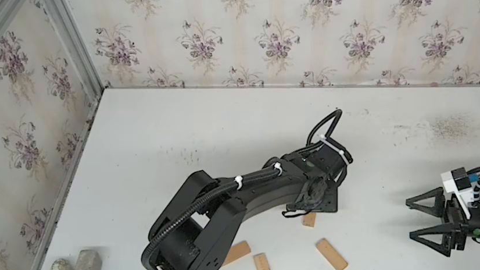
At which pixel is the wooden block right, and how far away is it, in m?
(330, 252), 0.913 m
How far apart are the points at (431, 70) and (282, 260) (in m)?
0.715
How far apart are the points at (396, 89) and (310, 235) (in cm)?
54.8
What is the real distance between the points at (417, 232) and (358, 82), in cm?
58.2
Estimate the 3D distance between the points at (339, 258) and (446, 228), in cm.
24.3
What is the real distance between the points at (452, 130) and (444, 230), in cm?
44.3
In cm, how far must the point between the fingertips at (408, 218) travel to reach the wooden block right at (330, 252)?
18.6
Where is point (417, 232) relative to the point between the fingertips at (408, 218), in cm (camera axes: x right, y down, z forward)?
0.3, 1.5, -5.2
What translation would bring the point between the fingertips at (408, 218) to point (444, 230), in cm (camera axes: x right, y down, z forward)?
4.5, 0.5, -7.5
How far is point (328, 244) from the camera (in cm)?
92.1
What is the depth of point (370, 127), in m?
1.157
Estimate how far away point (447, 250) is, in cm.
78.1
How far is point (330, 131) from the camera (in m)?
0.824
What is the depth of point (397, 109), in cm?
120.8
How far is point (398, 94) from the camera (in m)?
1.257
